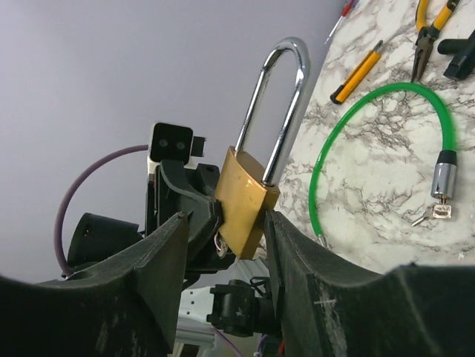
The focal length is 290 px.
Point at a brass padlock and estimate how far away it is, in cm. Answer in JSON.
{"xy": [248, 193], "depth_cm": 15.4}
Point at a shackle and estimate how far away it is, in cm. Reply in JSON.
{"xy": [294, 44], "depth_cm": 13.3}
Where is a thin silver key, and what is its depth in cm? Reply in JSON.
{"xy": [427, 215], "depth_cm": 36.0}
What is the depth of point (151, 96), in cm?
70.2
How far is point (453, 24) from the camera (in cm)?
41.4
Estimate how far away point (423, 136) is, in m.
0.403
